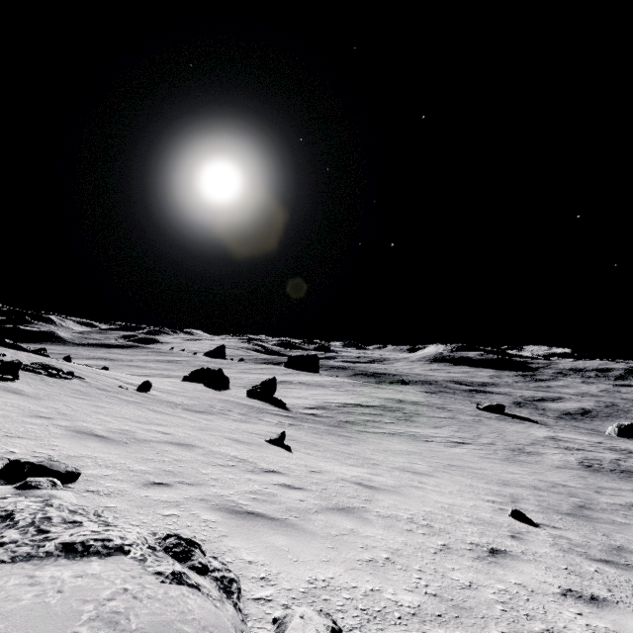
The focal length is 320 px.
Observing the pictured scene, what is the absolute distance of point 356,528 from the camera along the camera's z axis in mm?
4281

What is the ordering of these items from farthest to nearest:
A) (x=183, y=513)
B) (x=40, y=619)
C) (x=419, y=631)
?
(x=183, y=513), (x=419, y=631), (x=40, y=619)

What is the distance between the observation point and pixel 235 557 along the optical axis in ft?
9.06

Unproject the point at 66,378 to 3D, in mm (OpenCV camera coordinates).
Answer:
(-10751, 2661, 13625)

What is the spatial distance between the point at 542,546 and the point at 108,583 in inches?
259

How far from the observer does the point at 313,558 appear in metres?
3.09

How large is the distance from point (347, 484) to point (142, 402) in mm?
10111

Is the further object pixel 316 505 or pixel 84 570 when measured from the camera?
pixel 316 505

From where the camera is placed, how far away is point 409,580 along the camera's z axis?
3.10 m

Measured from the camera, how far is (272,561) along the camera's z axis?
9.32 ft

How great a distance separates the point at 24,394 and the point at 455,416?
31.9 metres

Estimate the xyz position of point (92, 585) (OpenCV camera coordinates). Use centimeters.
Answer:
(-106, 127, 150)

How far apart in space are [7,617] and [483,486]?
12184 millimetres

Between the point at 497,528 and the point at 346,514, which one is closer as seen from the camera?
the point at 346,514

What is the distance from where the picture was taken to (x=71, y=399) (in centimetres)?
953

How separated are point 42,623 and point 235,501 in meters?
3.37

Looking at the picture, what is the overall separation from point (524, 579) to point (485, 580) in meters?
0.68

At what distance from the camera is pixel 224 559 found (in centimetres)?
245

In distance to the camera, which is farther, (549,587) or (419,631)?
(549,587)

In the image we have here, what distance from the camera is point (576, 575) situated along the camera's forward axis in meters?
4.23

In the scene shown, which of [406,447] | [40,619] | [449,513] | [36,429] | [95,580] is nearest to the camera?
[40,619]

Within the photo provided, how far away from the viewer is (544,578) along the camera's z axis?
3.90 m

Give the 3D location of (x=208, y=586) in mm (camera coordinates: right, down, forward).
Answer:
(-671, 1671, 1962)
